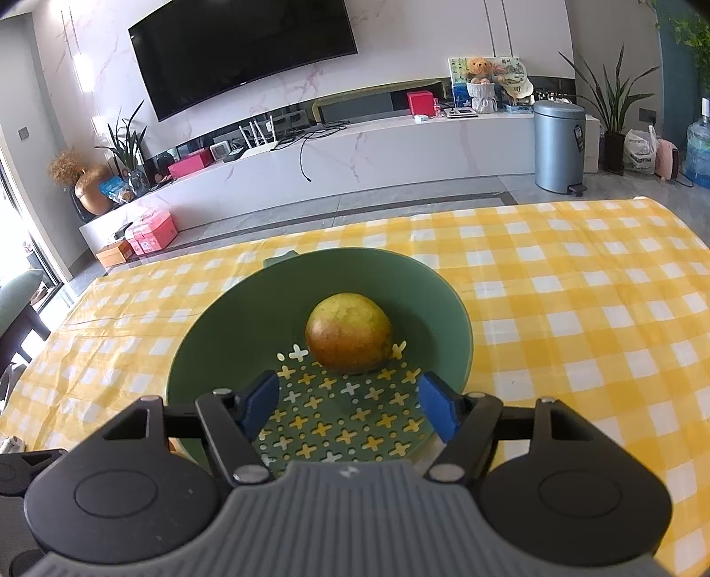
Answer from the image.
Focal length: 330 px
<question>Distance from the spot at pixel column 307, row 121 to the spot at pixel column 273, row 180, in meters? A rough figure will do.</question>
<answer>Around 0.40 m.</answer>
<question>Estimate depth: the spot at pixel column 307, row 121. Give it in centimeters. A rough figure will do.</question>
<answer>165 cm, roughly.</answer>
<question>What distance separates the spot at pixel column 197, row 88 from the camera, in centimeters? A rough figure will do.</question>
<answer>142 cm from the camera.</answer>
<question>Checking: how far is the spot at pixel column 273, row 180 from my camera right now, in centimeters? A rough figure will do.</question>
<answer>Roughly 161 cm.</answer>
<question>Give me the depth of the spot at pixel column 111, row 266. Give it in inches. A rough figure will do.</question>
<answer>Its depth is about 73 in.</answer>
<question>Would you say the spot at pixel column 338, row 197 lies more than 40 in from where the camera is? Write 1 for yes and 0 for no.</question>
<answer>1</answer>
